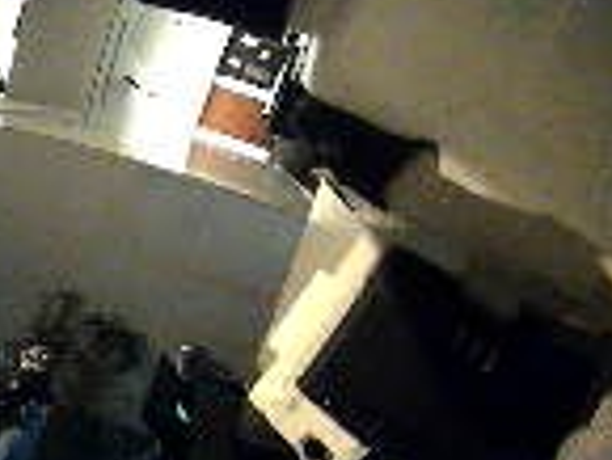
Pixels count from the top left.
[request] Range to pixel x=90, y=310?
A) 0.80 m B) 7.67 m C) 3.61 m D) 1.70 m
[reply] D)
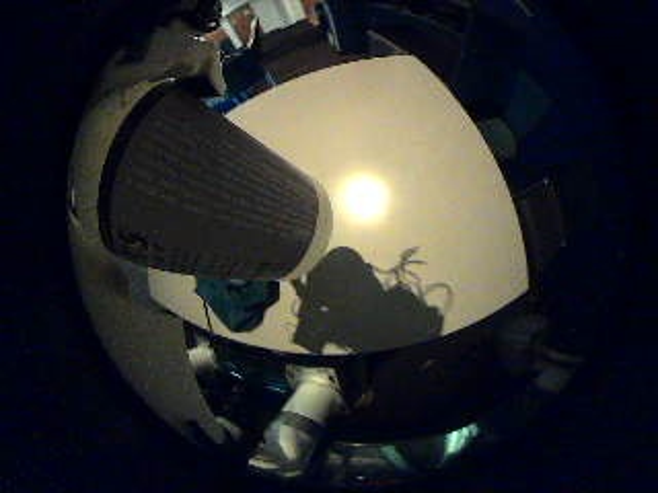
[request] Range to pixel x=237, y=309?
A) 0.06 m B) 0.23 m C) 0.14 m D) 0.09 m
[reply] B)
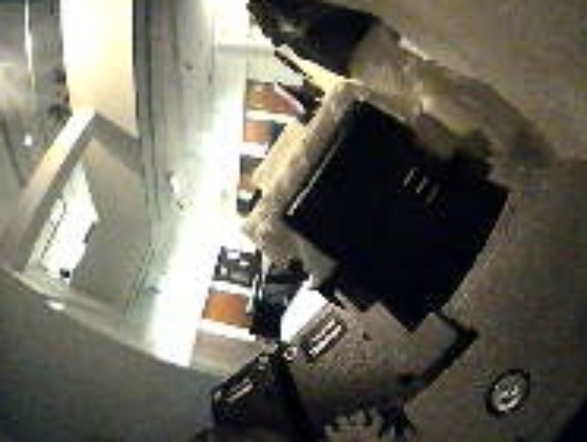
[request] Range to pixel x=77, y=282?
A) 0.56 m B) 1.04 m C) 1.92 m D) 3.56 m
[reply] D)
